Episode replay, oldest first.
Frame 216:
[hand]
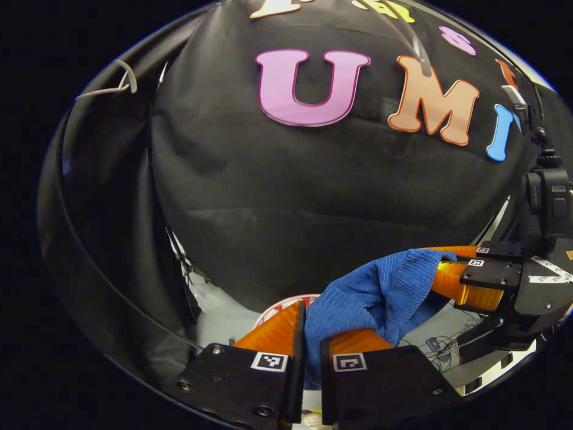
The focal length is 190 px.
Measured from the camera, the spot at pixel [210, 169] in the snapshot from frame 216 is 0.497m away.
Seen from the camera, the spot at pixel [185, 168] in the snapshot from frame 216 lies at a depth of 0.497m.
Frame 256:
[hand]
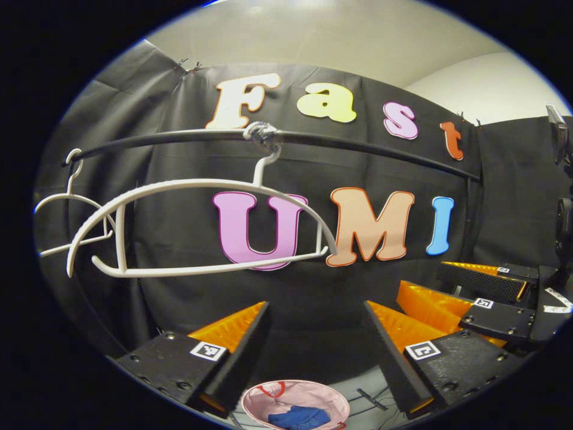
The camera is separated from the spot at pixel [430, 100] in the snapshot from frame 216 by 0.289m.
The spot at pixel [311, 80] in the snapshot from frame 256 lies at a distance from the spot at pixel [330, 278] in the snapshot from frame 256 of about 0.688m.
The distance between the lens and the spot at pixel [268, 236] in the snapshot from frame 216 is 0.589m.
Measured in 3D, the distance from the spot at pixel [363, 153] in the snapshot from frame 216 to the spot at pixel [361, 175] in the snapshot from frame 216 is 0.067m.
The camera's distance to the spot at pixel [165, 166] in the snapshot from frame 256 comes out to 0.449m.
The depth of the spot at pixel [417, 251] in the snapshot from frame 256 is 0.510m.
